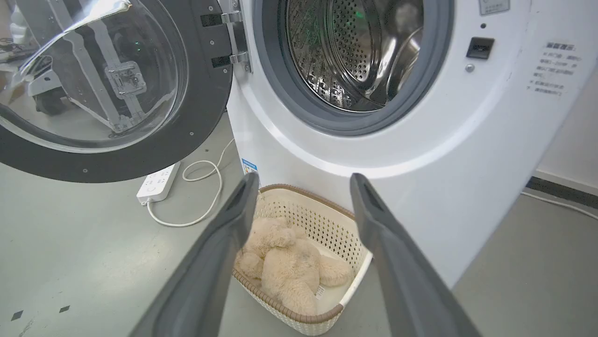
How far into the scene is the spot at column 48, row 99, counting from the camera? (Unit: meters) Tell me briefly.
The z-distance from the camera to the spot at column 48, row 99 is 0.333 meters.
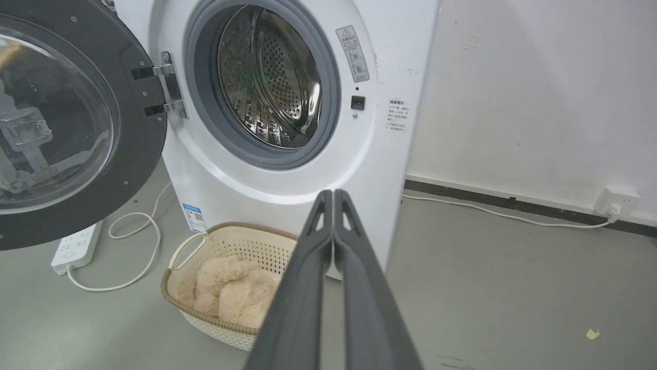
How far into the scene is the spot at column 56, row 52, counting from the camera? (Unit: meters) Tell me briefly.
The z-distance from the camera to the spot at column 56, row 52 is 0.343 meters.
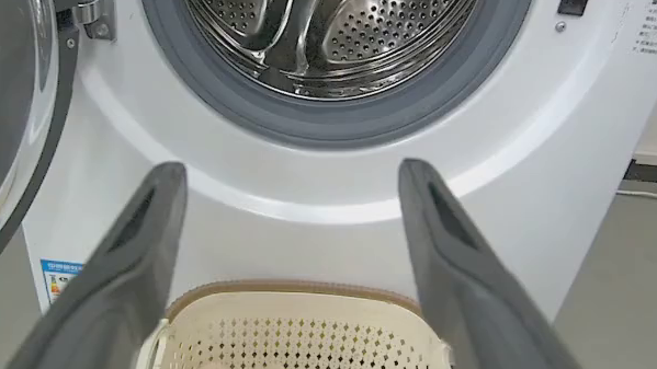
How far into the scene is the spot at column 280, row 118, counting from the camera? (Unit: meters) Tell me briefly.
The z-distance from the camera to the spot at column 280, row 118 is 0.521 meters.
